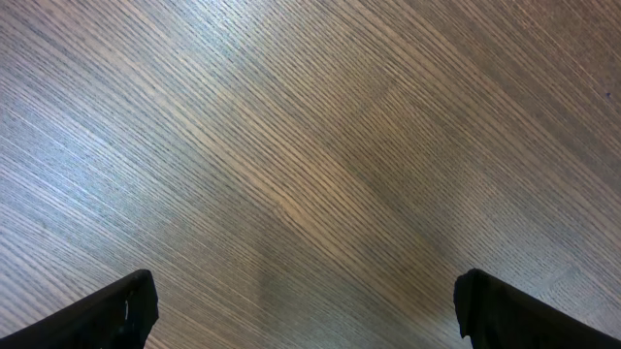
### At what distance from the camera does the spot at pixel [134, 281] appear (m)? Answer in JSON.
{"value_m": 0.08}

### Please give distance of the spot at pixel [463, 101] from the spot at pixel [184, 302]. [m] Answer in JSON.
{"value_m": 0.21}

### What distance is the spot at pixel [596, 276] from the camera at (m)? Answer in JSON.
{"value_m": 0.20}

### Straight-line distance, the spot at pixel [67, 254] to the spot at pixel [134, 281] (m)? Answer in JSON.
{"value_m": 0.15}

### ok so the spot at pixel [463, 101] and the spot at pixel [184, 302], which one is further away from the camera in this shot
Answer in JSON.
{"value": "spot at pixel [184, 302]"}

